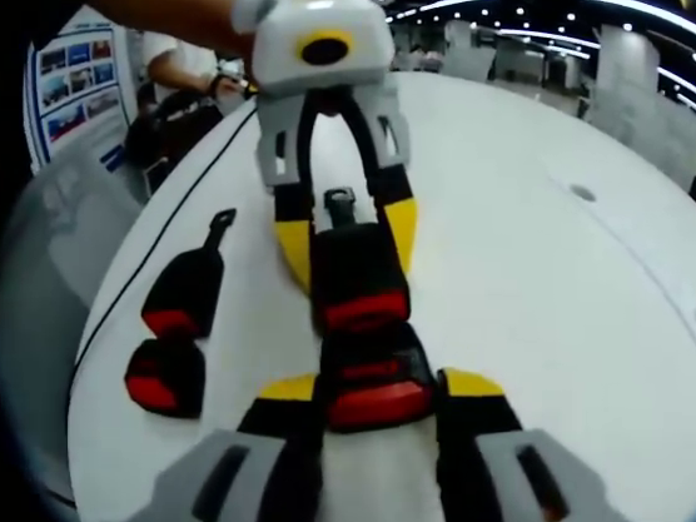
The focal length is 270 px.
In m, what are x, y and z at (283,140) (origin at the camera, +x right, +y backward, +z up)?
(-0.040, -0.143, 0.071)

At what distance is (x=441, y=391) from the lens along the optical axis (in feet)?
0.29

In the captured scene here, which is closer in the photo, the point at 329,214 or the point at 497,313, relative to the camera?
the point at 497,313

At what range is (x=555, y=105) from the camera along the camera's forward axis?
3.04 m

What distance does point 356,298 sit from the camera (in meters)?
0.13

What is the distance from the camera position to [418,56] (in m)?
4.08

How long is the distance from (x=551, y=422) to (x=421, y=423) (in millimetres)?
70

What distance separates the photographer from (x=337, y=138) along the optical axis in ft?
1.29

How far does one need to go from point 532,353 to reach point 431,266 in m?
0.09

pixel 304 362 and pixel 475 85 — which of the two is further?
pixel 475 85

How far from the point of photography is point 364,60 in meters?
0.11

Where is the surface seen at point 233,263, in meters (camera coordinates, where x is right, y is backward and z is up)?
(-0.095, -0.204, -0.002)

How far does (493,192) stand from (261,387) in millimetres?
263

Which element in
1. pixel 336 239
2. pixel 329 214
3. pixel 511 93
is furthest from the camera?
pixel 511 93

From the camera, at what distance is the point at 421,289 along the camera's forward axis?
0.16m

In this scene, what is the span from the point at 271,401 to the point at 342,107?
165 millimetres

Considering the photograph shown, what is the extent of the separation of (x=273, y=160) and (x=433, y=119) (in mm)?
415

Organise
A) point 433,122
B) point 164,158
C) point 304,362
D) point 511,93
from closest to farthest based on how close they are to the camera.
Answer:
point 304,362, point 433,122, point 511,93, point 164,158

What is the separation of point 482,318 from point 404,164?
10.4 centimetres

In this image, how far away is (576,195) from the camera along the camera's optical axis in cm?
21.8

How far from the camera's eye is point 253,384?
129 mm

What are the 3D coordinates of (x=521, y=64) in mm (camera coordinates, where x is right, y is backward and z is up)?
(3508, -3449, 4165)

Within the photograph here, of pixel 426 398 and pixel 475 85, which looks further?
pixel 475 85
